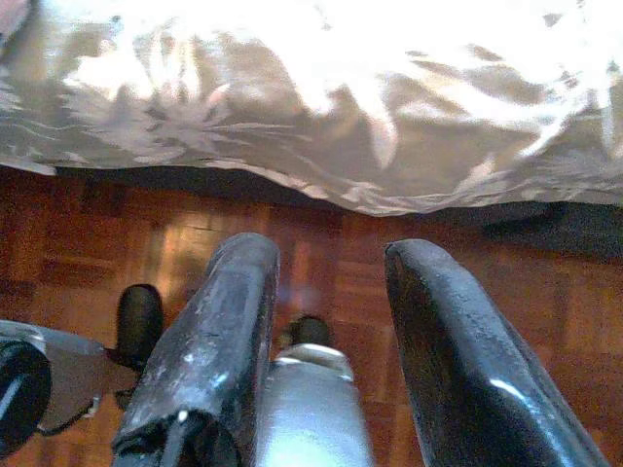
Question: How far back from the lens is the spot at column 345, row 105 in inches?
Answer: 12.1 in.

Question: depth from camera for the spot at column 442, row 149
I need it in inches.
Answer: 13.0 in.

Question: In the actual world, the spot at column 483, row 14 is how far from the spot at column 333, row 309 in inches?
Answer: 21.1 in.

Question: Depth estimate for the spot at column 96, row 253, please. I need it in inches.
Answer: 27.4 in.

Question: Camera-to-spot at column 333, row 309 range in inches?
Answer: 28.3 in.

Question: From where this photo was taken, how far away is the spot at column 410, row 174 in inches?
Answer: 14.1 in.

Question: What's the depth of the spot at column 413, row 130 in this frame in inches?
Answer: 12.6 in.

